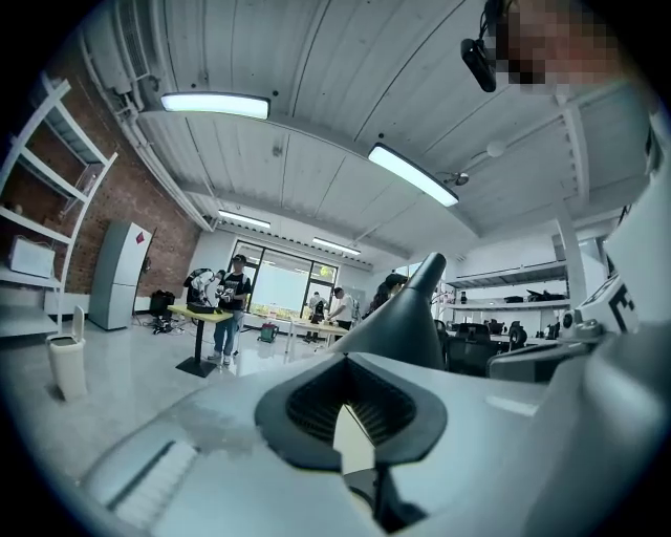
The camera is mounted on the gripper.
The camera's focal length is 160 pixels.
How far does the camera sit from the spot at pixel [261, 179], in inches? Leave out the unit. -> 82.7
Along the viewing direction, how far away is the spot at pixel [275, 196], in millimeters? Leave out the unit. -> 2500
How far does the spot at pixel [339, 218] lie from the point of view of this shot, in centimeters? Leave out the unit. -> 286.6
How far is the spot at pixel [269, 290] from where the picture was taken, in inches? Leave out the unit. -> 162.8
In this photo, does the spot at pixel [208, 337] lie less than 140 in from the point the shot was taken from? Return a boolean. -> True
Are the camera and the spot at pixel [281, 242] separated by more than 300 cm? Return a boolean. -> True
